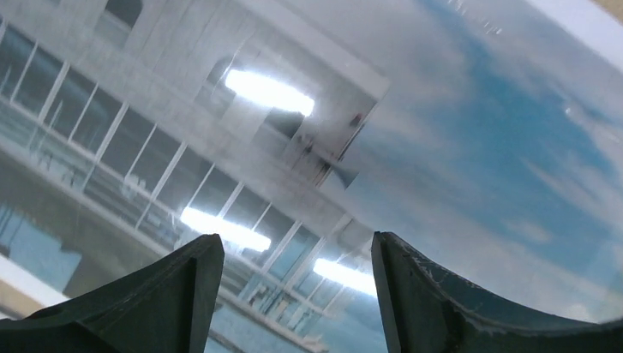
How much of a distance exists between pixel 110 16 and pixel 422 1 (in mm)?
150

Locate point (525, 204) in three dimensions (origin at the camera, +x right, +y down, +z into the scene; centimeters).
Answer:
(10.5, 1.4, 17.8)

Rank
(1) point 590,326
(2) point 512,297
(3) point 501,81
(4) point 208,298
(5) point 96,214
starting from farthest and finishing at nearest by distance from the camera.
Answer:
(5) point 96,214, (2) point 512,297, (3) point 501,81, (4) point 208,298, (1) point 590,326

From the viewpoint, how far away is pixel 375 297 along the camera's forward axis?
19.9 cm

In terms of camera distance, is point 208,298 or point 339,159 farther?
point 339,159

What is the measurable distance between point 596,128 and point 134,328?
19.9 centimetres

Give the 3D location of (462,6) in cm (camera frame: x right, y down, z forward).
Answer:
(6.7, -7.6, 16.2)

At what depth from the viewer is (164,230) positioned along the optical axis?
20.5 centimetres

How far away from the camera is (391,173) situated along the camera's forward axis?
18.3 centimetres

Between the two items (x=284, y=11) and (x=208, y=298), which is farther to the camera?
(x=284, y=11)

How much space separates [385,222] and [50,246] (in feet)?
0.647

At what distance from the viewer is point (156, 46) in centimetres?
18.3

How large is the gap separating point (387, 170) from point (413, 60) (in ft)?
0.174

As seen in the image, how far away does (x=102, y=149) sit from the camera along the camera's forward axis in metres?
0.199

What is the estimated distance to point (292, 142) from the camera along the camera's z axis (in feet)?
0.608

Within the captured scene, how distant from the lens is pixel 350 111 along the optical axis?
0.178m

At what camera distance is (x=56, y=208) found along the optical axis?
0.214m

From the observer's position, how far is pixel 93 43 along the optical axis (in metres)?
0.186

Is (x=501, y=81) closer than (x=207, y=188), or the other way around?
(x=501, y=81)

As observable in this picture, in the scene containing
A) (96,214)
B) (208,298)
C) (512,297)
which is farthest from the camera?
(96,214)

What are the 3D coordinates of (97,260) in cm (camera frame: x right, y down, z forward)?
(-12.7, 5.0, 21.8)

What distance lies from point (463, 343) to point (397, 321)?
5.4cm

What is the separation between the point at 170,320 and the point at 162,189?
118mm
